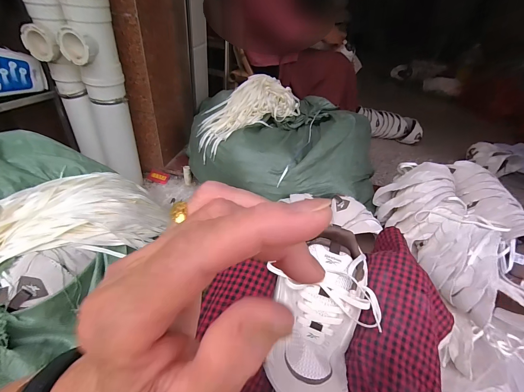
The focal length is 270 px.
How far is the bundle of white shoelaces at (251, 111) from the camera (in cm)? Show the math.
Edge pixels: (198, 149), (298, 98)
Actual span ≈ 40.1 cm
Span in the image = √((298 − 198)² + (149 − 98)²) = 112 px
Depth = focal length × actual span ÷ span in the image = 270 × 40.1 ÷ 112 = 96.7 cm
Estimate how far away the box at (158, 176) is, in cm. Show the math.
Edge pixels: (148, 174), (169, 179)
Actual span ≈ 9.1 cm
Span in the image = √((169 − 148)² + (179 − 174)²) = 22 px
Depth = focal length × actual span ÷ span in the image = 270 × 9.1 ÷ 22 = 111.7 cm
